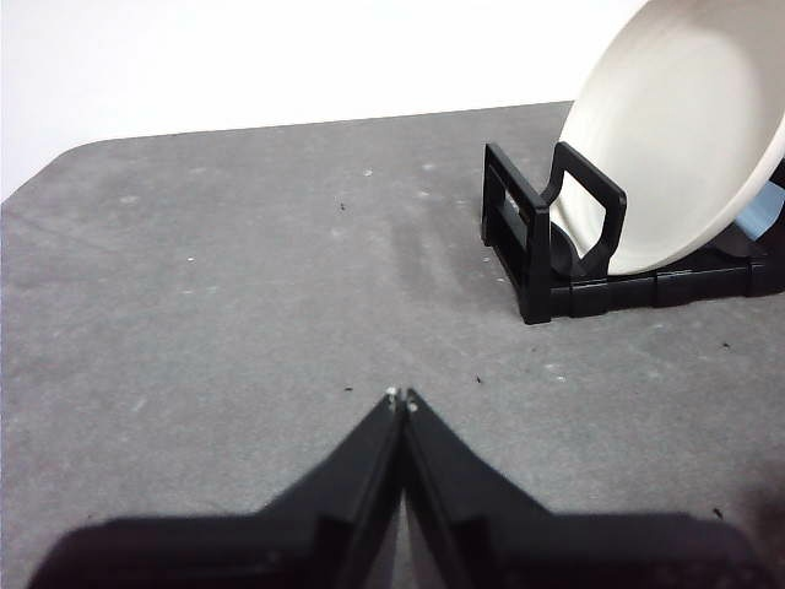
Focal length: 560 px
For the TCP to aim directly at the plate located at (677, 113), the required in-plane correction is 18.3 centimeters to the right and 5.5 centimeters up.
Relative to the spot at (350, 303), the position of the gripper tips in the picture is lower.
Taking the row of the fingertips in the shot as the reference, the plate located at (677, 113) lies above it.
